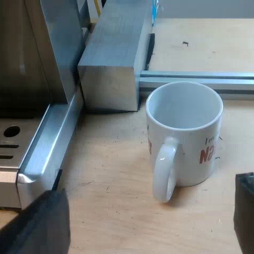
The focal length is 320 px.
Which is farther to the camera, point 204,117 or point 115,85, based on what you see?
point 115,85

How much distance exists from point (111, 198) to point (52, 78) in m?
0.162

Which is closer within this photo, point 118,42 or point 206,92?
point 206,92

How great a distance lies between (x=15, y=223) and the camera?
0.278 ft

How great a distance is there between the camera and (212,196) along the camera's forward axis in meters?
0.362

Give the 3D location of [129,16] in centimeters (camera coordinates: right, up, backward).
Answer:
(0.4, 18.0, -53.5)

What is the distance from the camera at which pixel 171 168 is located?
30.8 cm

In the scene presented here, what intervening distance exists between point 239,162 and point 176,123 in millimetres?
92

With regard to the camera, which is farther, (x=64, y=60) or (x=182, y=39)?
(x=182, y=39)

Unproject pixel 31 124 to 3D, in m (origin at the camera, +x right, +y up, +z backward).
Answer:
(-0.113, 0.003, -0.393)

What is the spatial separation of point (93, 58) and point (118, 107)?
0.257 ft

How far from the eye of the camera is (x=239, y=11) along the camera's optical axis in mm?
990

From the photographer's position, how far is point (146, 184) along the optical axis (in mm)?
382

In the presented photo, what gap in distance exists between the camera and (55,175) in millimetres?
374

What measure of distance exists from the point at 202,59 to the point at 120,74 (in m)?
0.197

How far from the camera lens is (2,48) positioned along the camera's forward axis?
38.3cm

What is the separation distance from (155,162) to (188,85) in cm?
9.5

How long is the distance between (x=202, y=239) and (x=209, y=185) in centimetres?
6.9

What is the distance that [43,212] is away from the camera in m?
0.092

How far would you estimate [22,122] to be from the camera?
1.302 ft

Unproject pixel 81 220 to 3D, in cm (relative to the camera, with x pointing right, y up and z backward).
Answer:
(-5.0, -10.2, -35.6)

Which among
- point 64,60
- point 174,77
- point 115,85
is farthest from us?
point 174,77

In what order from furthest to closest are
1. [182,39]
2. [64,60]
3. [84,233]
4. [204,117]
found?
[182,39]
[64,60]
[204,117]
[84,233]
